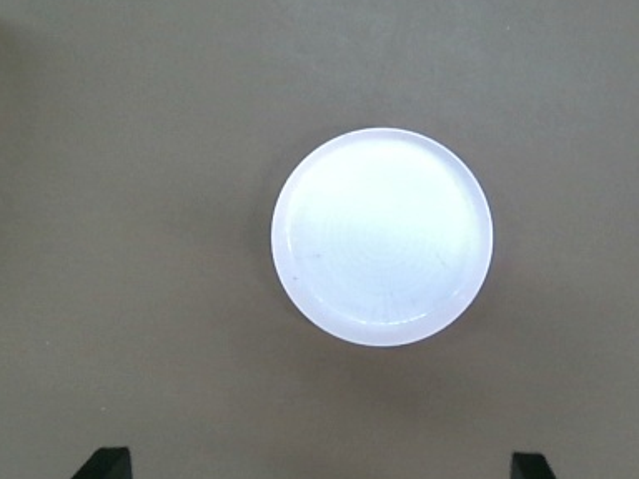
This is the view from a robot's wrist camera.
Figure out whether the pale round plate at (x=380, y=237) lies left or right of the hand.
right
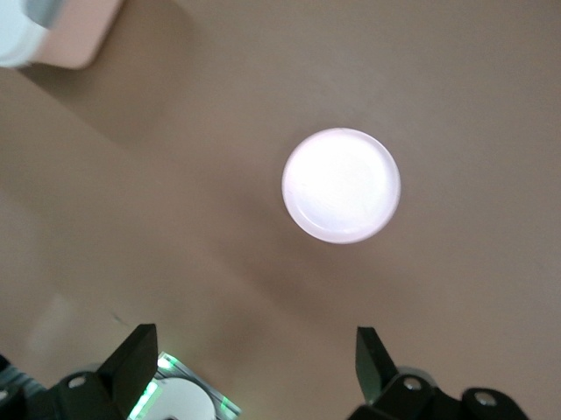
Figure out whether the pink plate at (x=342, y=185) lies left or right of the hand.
right
